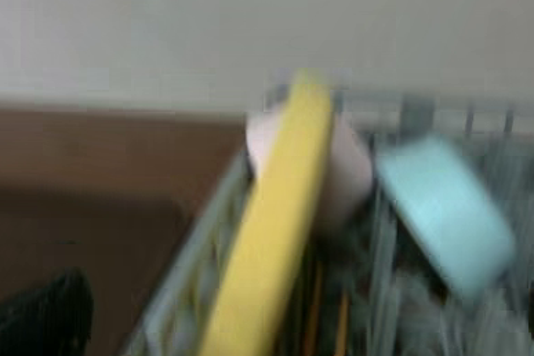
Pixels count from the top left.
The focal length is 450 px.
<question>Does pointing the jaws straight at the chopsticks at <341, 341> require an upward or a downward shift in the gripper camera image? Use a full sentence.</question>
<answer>Aiming the end effector at the chopsticks at <341, 341> requires, in the camera image, a move down.</answer>
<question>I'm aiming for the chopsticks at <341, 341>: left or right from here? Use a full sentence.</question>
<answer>For alignment with the chopsticks at <341, 341>, the direction of travel is right.</answer>
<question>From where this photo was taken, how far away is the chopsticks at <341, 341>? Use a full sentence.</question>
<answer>Along the camera's viewing axis, the chopsticks at <341, 341> is 11.1 inches out.</answer>
